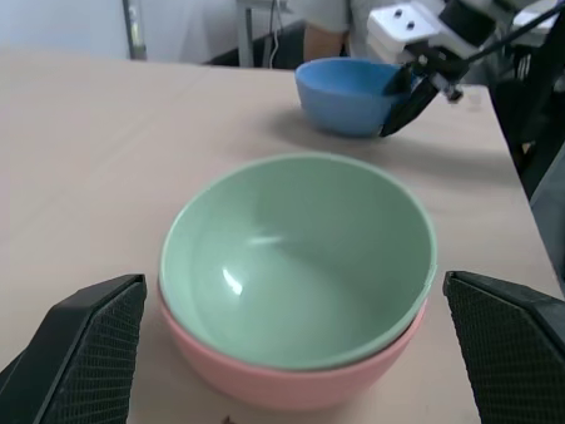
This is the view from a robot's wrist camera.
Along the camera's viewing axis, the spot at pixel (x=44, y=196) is 41.8 cm out.
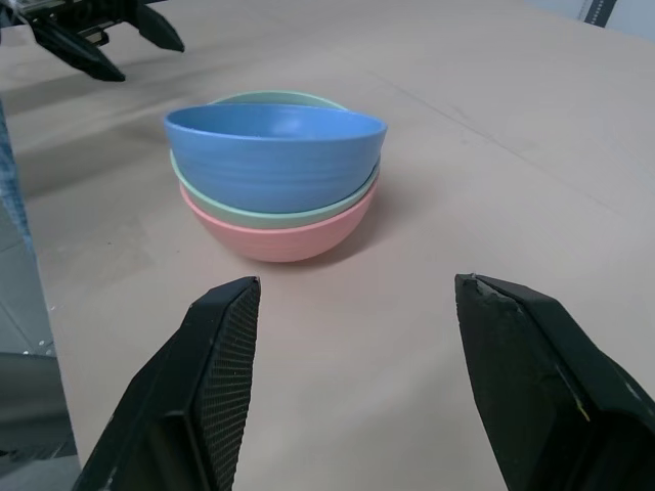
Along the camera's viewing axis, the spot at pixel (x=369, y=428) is 19.0 cm out.
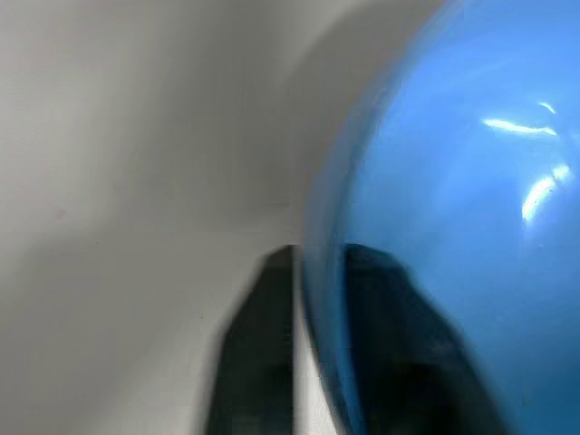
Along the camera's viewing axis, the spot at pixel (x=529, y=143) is 11.9 cm out.
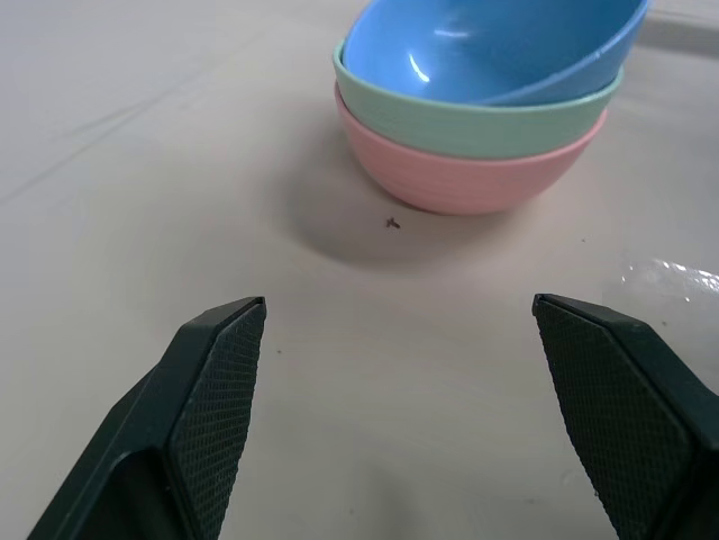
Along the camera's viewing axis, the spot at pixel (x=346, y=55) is 20.9 cm out.
